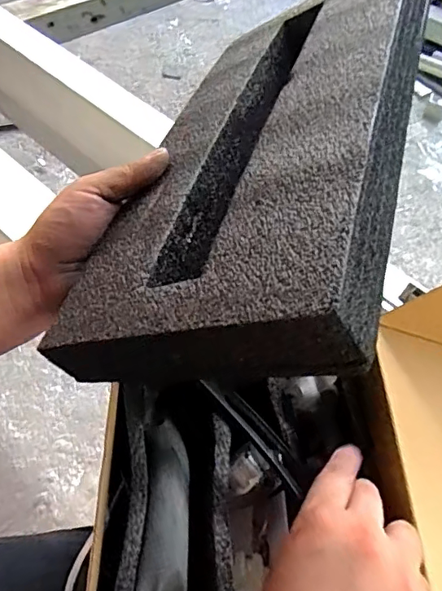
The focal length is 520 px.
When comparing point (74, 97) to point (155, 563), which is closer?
point (155, 563)

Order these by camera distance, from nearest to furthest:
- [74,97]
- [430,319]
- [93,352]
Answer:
[93,352] < [430,319] < [74,97]

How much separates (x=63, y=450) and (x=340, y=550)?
784 mm

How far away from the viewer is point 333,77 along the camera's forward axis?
0.30m

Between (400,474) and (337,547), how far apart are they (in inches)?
3.22

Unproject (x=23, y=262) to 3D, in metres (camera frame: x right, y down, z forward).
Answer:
(-0.129, -0.022, 0.331)

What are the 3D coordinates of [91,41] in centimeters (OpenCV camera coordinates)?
(-50.1, -98.2, 191.9)

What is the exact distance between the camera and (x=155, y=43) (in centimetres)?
197.9

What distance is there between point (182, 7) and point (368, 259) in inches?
87.40

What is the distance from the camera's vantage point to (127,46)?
1.99 metres

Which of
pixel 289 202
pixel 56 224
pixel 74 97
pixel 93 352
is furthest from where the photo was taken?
pixel 74 97

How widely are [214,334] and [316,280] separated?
48mm

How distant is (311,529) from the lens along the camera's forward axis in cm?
28.9

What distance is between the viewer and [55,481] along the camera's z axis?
0.93 meters

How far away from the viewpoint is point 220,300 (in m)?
0.22

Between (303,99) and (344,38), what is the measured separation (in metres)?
0.07

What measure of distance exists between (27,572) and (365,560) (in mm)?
259

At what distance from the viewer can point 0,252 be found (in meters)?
0.34

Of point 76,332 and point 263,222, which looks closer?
point 263,222

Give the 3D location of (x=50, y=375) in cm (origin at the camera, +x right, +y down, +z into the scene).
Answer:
(-34.5, 16.0, 105.0)

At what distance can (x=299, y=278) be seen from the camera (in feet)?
0.66

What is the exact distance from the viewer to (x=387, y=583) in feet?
0.88
